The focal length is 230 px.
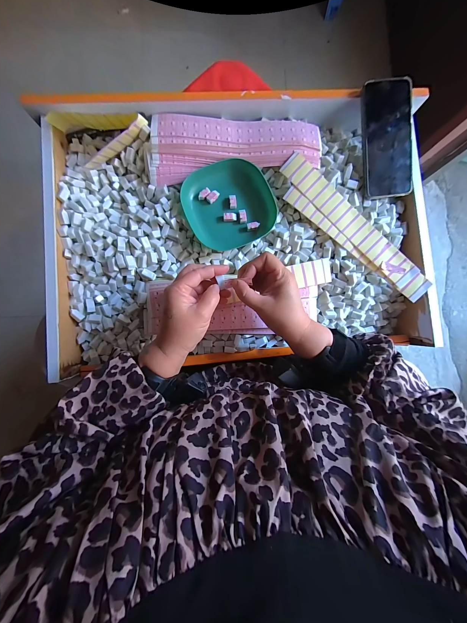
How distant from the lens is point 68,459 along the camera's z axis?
0.222 metres

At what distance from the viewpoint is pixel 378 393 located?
275 mm

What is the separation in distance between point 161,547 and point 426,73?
1406 mm

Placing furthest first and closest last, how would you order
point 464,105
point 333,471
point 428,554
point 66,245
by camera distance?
point 464,105 → point 66,245 → point 333,471 → point 428,554

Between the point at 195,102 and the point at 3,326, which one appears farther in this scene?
the point at 3,326

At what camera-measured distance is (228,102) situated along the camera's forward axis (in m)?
0.349

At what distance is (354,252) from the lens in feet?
1.207

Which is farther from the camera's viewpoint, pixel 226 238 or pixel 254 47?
pixel 254 47

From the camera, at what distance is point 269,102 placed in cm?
35.2

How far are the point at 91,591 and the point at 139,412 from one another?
0.453ft

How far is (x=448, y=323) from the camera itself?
3.305 feet

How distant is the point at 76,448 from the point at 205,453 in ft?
0.502

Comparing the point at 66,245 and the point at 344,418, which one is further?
the point at 66,245

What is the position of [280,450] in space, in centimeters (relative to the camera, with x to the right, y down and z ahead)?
(4.0, 11.7, 19.2)

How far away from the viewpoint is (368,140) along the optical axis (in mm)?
354

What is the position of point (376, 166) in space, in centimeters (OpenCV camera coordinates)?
(22.6, -22.9, 36.3)

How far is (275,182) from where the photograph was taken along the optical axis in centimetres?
38.1

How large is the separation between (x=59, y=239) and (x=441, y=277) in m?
1.352

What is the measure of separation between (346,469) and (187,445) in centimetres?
13.6

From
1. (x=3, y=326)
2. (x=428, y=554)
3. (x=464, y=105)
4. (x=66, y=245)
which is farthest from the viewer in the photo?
(x=3, y=326)

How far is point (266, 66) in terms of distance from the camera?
1023mm

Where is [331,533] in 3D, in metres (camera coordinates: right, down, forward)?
(0.065, 0.147, 0.151)

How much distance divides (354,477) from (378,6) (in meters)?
1.550
